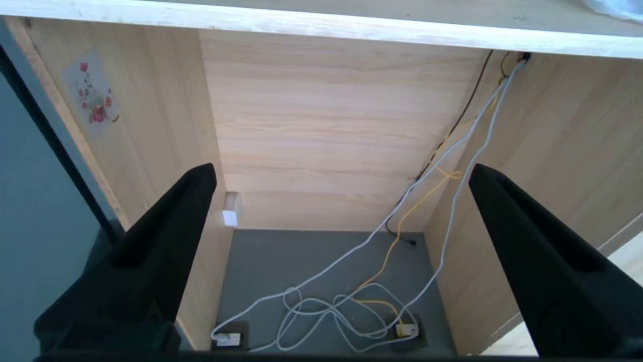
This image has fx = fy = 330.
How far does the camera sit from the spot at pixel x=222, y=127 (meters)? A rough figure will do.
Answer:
About 0.91 m.
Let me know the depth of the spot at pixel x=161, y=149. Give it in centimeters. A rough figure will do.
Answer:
About 57 cm.
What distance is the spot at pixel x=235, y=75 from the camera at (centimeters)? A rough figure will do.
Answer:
About 81 cm.
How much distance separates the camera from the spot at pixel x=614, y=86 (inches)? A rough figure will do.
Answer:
About 23 in.
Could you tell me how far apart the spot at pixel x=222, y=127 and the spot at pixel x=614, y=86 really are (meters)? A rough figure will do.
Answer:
About 0.84 m.
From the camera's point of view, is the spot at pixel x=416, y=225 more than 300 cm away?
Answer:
Nope.
